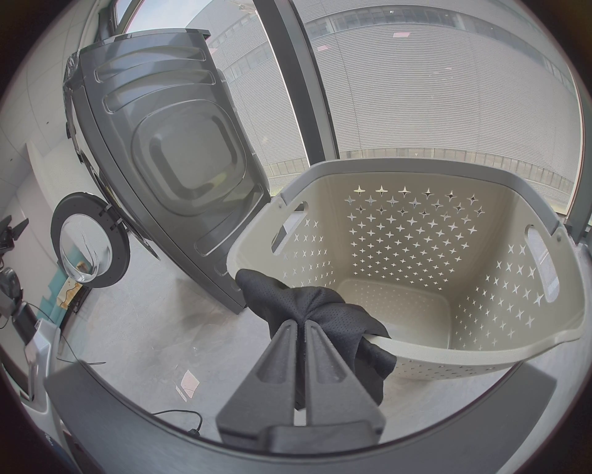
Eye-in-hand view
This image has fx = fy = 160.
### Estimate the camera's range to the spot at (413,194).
About 226 mm from the camera.

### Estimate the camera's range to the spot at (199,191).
About 338 mm from the camera.

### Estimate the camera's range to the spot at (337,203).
About 310 mm from the camera.

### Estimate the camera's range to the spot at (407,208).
About 247 mm from the camera.

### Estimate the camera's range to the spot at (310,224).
About 289 mm from the camera.

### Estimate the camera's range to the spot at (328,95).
About 455 mm from the camera.

